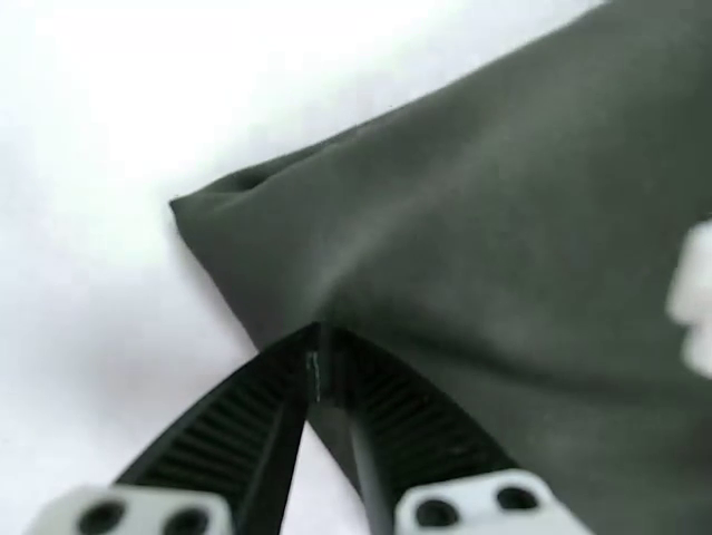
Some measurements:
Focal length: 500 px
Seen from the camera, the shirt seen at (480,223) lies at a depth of 12.2 cm.
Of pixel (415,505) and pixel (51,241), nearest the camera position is pixel (415,505).
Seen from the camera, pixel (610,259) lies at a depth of 12.5 cm.
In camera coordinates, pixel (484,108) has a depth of 11.5 cm.
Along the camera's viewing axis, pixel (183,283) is 12.3 cm out.
